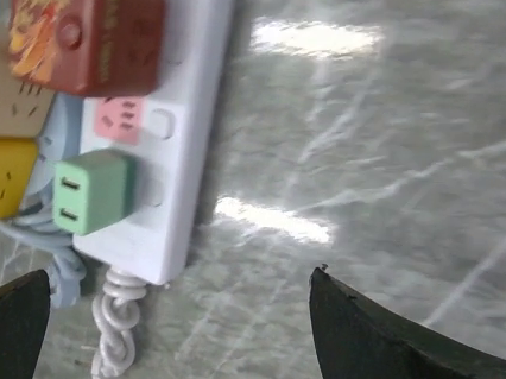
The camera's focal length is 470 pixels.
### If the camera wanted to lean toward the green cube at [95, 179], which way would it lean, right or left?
left

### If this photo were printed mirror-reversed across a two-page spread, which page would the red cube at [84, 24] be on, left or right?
right

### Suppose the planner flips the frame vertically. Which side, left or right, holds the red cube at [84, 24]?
left

